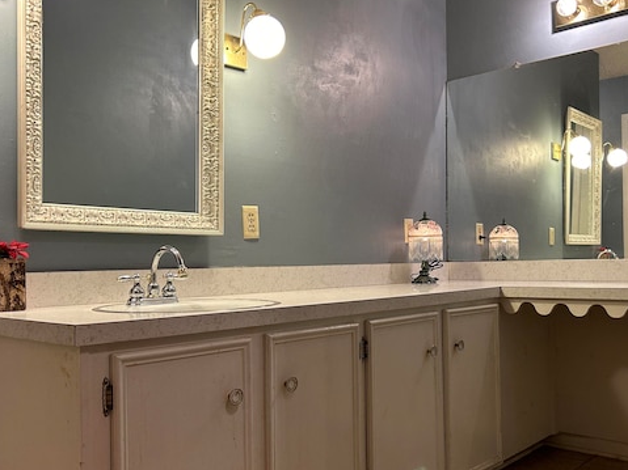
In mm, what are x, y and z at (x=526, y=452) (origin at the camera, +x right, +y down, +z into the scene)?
(944, 968, 2728)

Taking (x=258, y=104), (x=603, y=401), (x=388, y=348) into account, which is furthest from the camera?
(x=603, y=401)

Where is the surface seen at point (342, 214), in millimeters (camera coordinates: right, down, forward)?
(117, -84, 2556)

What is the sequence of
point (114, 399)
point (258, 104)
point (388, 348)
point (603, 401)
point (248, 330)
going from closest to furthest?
point (114, 399), point (248, 330), point (388, 348), point (258, 104), point (603, 401)

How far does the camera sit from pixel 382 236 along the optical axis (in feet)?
8.97

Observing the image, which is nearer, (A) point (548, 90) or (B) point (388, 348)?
(B) point (388, 348)

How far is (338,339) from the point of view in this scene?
1.76m

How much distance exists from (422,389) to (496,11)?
1.93 metres

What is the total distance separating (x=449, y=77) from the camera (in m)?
3.18

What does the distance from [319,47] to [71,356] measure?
1675 mm

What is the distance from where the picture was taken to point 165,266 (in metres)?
1.95

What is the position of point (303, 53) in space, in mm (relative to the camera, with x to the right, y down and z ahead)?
(-38, -689, 2436)

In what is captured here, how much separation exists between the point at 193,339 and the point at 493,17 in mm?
2356

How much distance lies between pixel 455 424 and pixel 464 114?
1588 mm

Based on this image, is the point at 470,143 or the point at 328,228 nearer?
the point at 328,228

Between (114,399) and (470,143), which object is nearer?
(114,399)

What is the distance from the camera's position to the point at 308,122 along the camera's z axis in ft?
7.99

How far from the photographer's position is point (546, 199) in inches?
110

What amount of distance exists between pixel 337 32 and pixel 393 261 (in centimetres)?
99

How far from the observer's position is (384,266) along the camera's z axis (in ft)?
8.94

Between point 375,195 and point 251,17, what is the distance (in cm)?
90

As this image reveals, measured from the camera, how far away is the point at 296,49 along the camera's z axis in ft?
7.91

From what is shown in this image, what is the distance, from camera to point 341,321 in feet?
5.83
